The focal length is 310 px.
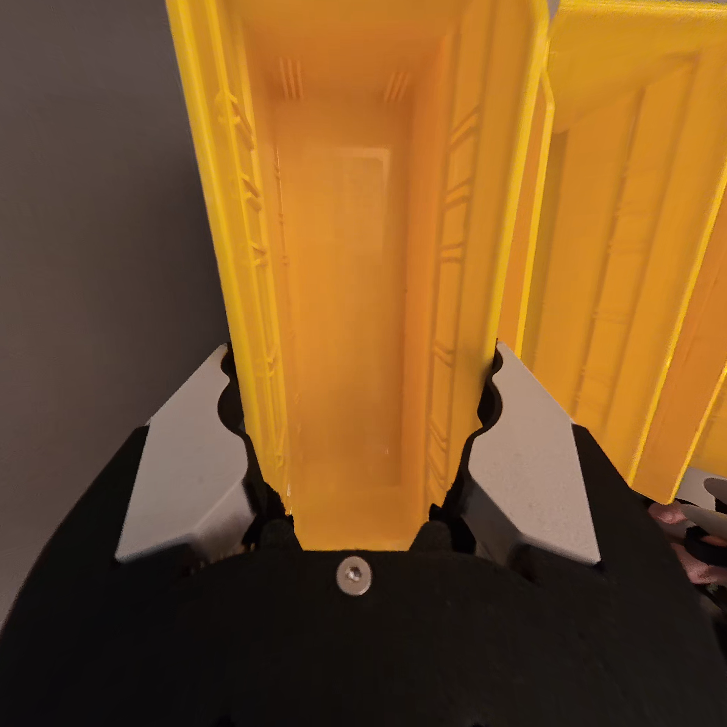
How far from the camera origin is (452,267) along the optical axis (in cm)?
14.2

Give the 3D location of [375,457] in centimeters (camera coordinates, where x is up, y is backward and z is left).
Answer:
(-7.5, -24.1, -0.9)

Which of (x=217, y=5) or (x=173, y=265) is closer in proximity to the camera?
(x=217, y=5)

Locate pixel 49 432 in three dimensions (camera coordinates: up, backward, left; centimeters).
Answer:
(-5.6, -24.7, 25.4)

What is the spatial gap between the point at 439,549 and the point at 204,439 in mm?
62

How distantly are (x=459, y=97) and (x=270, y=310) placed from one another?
0.399 feet

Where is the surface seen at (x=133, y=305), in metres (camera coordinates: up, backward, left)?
(0.043, -0.227, 0.171)

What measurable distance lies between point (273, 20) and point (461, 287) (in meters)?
0.128

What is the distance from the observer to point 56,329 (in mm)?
224

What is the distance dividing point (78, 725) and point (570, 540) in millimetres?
78

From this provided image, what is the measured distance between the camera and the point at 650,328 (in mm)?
195

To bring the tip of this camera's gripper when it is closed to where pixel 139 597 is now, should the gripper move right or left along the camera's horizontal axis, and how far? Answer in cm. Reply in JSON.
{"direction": "left", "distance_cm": 3.7}

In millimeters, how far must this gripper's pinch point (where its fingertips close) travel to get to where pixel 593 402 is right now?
206

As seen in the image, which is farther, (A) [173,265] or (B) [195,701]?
(A) [173,265]

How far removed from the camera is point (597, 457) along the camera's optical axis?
7.4 centimetres

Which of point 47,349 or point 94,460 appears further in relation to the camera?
point 94,460

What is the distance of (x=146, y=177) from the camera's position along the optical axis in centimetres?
20.3

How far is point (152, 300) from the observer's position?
0.228m

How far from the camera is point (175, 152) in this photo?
0.201 metres

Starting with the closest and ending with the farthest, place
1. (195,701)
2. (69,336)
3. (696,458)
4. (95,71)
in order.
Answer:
(195,701) → (95,71) → (69,336) → (696,458)

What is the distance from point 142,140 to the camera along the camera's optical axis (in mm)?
196

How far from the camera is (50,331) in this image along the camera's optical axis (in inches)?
8.81

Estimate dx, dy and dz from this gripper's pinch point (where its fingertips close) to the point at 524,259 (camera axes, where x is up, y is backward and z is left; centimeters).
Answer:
(3.9, -0.4, -8.3)

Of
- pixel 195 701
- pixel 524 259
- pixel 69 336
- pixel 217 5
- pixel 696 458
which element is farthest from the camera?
pixel 696 458

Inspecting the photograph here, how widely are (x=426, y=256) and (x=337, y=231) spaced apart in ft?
0.184

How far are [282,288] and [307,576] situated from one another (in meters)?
0.150

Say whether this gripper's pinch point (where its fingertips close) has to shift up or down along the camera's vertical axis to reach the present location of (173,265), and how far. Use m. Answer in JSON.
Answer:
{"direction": "up", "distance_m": 0.057}
